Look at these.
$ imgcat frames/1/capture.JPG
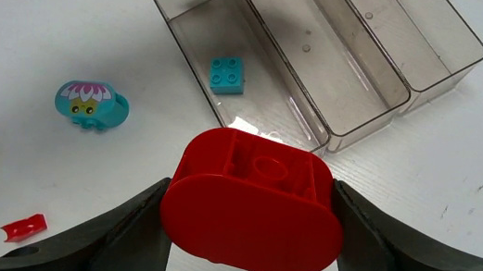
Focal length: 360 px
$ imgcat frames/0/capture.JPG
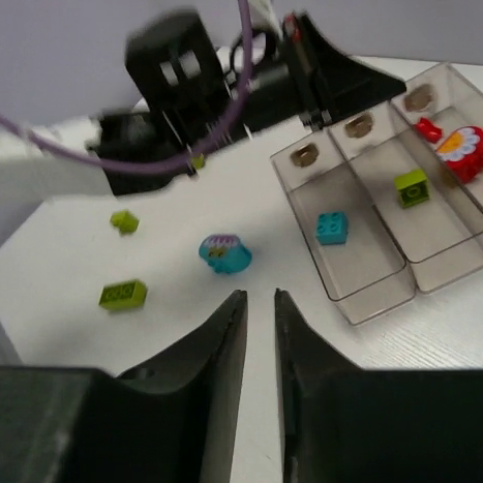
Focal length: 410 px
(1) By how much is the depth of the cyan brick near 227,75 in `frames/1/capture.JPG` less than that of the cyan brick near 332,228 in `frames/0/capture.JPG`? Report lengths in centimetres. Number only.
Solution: 9.7
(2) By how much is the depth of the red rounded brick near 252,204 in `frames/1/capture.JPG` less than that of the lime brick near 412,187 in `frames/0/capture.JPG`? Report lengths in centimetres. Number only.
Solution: 32.4
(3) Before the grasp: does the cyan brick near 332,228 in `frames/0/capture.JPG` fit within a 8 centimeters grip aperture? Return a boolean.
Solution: True
